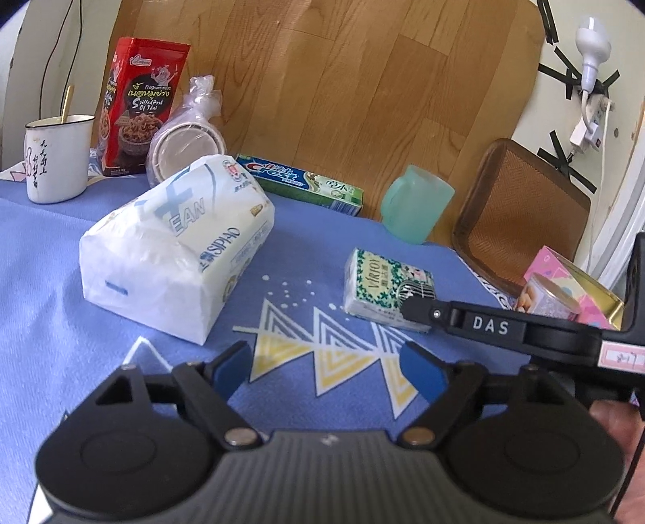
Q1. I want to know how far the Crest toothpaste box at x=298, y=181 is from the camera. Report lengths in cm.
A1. 41.5 cm

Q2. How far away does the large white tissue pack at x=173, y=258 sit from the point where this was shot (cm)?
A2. 12.7 cm

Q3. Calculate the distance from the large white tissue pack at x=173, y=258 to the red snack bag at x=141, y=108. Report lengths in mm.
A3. 300 mm

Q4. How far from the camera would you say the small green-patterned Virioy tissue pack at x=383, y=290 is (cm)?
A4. 22.6 cm

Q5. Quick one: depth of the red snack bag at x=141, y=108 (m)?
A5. 0.276 m

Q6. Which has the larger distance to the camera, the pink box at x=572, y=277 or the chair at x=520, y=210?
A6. The chair

